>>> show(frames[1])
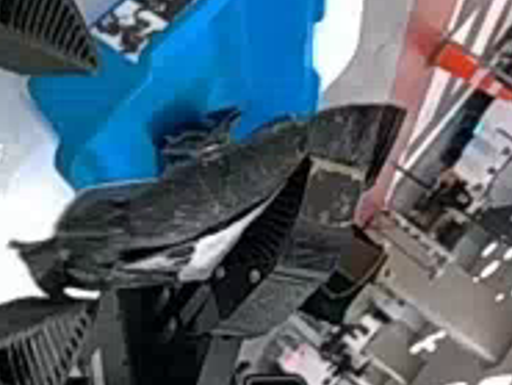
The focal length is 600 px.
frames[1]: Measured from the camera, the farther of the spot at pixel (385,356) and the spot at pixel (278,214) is the spot at pixel (385,356).
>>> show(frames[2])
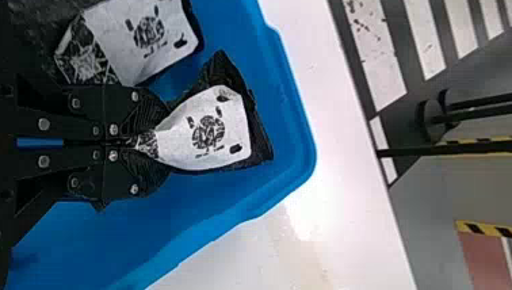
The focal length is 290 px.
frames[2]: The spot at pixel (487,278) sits 2.52 m from the camera.
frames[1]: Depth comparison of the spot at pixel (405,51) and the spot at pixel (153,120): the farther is the spot at pixel (405,51).
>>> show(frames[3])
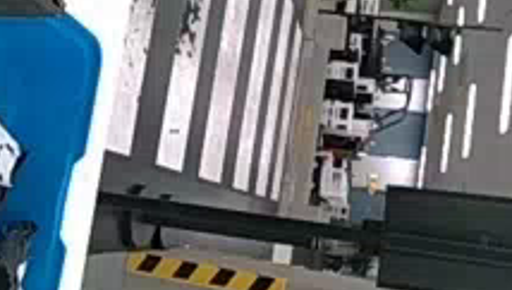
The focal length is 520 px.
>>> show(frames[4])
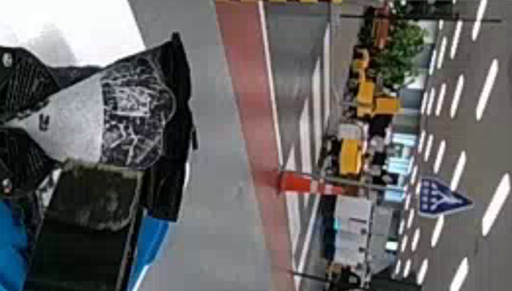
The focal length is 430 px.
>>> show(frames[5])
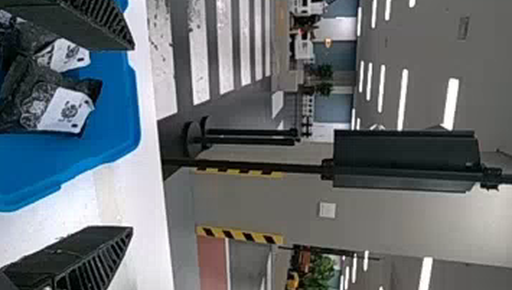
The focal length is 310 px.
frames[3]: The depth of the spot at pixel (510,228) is 1.60 m.
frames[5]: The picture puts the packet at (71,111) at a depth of 0.38 m.
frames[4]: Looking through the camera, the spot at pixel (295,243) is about 6.67 m away.
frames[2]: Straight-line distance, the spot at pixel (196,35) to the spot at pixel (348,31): 1.62 m.
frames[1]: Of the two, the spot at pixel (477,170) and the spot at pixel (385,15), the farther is the spot at pixel (477,170).
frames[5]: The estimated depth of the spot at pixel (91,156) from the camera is 0.38 m.
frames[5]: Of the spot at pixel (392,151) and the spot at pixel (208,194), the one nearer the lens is the spot at pixel (392,151).
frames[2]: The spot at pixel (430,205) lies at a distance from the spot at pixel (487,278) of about 1.24 m.
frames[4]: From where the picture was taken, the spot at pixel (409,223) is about 9.36 m away.
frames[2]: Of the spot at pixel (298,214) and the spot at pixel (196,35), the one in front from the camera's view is the spot at pixel (196,35).
